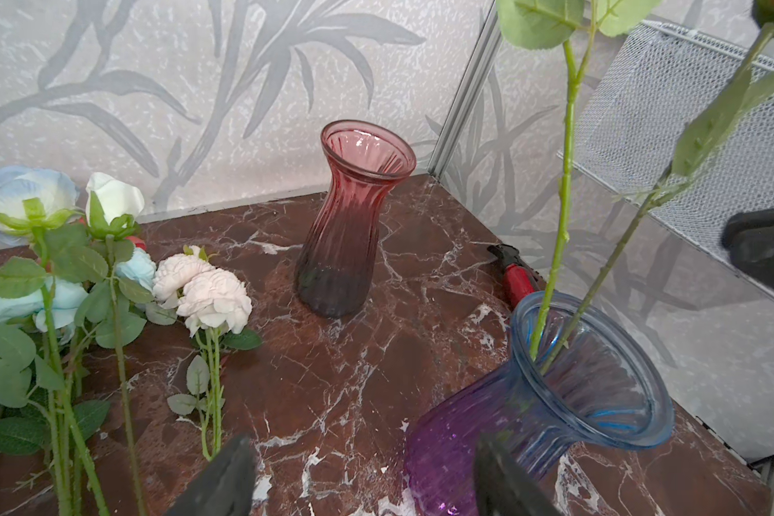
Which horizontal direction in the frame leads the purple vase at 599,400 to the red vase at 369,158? left
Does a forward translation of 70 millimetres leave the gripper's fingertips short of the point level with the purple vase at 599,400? yep
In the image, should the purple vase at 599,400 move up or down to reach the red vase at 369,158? up
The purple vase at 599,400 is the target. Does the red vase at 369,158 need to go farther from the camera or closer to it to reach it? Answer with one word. closer
